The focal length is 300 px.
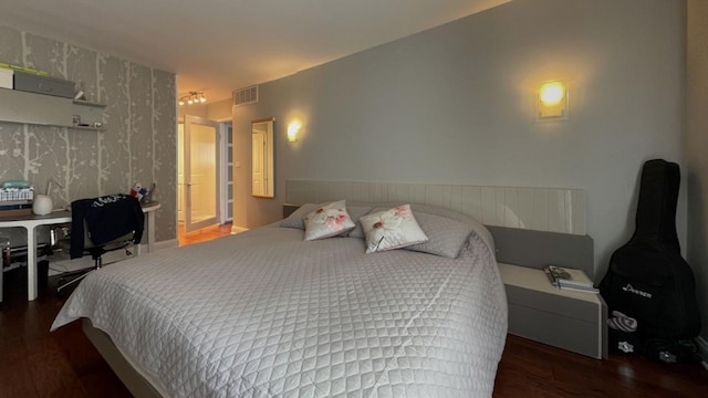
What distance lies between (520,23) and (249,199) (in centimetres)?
397

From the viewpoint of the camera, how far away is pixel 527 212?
7.65 ft

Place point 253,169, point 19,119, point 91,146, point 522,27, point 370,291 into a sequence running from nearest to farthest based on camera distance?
point 370,291 < point 522,27 < point 19,119 < point 91,146 < point 253,169

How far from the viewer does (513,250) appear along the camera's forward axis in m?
2.34

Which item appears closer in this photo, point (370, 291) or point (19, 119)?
point (370, 291)

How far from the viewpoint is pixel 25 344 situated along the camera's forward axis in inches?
73.6

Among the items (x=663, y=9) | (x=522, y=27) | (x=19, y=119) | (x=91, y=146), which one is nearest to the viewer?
(x=663, y=9)

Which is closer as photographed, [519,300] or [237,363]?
[237,363]

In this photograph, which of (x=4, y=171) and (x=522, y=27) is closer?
(x=522, y=27)

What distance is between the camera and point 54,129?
3115 millimetres

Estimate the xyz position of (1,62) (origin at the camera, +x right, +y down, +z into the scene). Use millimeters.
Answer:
(-3214, -1246, 2754)

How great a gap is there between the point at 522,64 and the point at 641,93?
0.75m

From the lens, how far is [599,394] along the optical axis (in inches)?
58.0

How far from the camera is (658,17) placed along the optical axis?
74.4 inches

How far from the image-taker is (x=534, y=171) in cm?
230

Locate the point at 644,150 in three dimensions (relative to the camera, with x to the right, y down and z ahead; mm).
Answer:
(1885, -312, 1960)

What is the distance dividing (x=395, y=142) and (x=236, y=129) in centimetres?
295

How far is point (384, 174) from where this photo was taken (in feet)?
10.2

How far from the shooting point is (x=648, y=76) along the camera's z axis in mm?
1929

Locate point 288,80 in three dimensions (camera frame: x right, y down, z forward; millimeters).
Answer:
(-866, -1565, 3975)

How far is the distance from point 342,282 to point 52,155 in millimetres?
3602

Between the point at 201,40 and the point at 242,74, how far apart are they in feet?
3.34

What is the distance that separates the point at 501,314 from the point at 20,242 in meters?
4.26
